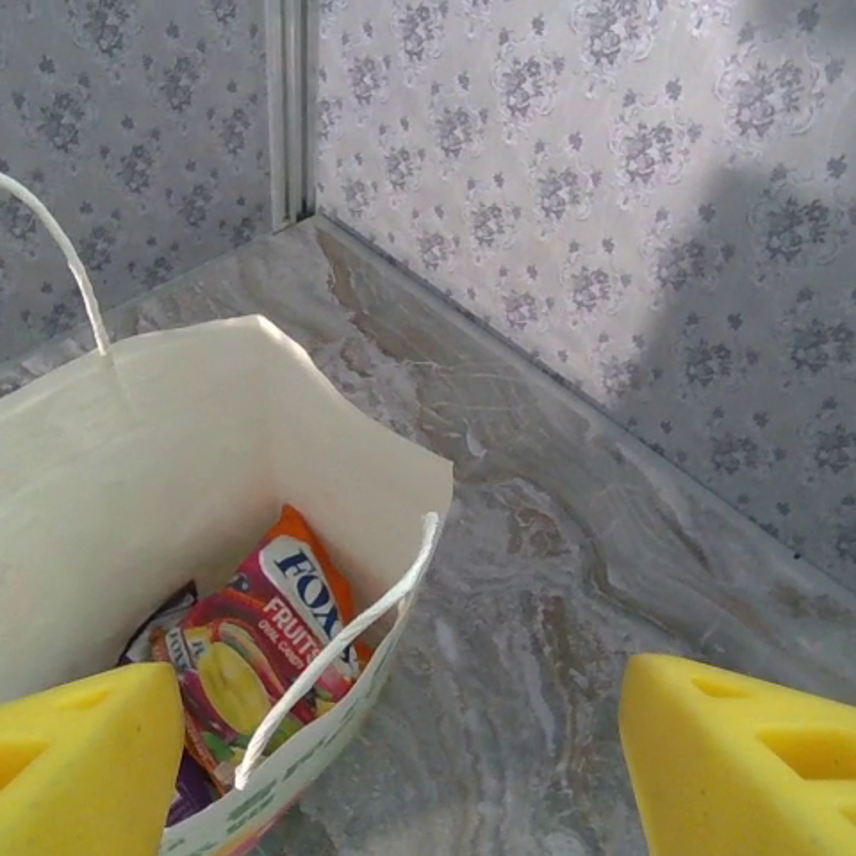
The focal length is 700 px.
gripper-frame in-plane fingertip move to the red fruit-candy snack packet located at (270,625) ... left: 7.0 centimeters, then down: 19.6 centimeters
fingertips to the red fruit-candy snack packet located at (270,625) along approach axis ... 23.9 centimeters
